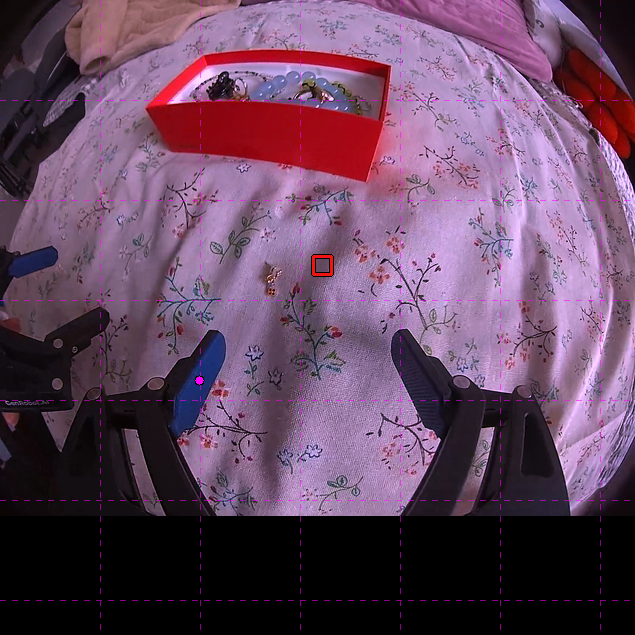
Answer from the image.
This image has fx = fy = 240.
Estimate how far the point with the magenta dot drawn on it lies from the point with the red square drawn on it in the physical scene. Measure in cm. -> I get 9.0 centimetres.
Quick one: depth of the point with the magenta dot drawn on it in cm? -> Estimated at 7.8 centimetres.
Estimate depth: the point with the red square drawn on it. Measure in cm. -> About 14.0 centimetres.
